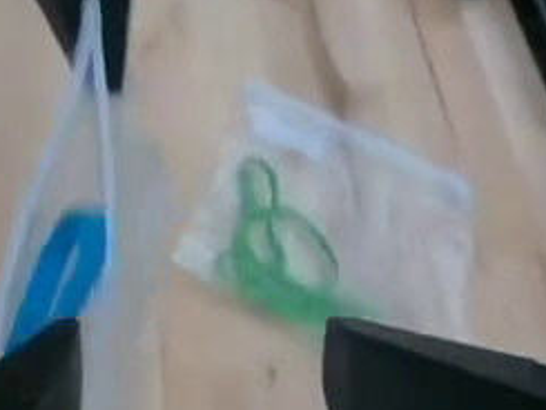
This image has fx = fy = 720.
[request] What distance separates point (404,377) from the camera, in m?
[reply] 0.088 m, roughly.
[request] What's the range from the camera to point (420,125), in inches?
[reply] Roughly 19.9 in from the viewpoint.
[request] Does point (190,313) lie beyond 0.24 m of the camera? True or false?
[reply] true
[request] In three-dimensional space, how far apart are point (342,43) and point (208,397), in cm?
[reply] About 27.7 cm.
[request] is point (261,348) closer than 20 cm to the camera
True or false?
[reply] false
